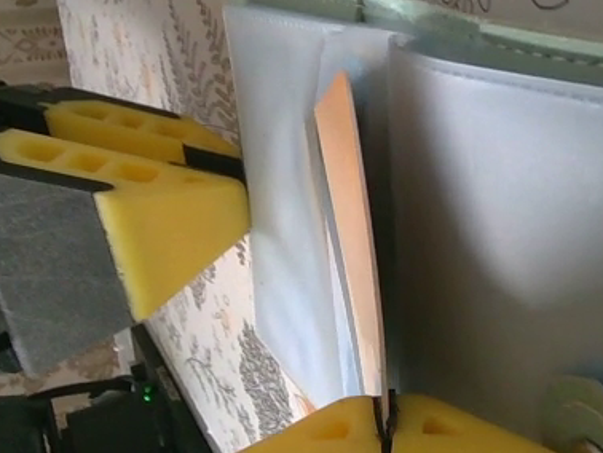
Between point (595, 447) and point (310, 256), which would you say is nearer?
point (595, 447)

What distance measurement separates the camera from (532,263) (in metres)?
0.082

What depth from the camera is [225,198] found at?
165 millimetres

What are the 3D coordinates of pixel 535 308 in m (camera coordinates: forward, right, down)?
(0.084, 0.032, 0.011)

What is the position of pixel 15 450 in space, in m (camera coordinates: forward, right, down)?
(0.382, -0.162, 0.127)

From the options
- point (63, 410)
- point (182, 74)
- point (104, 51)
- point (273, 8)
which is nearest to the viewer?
point (273, 8)

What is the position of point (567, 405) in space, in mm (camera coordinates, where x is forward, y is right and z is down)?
(80, 35, 24)

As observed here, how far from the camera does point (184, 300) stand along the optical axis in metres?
0.344

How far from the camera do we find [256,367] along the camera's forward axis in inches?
9.58

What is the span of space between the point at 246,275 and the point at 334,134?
0.411 ft

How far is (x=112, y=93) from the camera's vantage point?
404 mm

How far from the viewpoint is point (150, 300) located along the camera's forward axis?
16.0 cm

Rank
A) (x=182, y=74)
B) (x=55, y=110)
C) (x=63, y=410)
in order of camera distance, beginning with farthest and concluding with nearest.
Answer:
(x=63, y=410)
(x=182, y=74)
(x=55, y=110)

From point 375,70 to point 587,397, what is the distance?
0.204 feet

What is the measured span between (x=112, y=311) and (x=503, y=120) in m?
0.113

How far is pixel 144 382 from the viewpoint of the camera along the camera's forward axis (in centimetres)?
45.8

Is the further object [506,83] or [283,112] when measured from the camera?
[283,112]

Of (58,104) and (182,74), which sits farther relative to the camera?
(182,74)

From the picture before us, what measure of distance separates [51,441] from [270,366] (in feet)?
0.765

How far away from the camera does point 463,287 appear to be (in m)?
0.098

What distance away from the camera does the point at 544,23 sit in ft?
0.254

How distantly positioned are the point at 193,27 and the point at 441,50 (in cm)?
14.5

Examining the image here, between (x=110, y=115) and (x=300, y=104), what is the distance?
8.2 centimetres
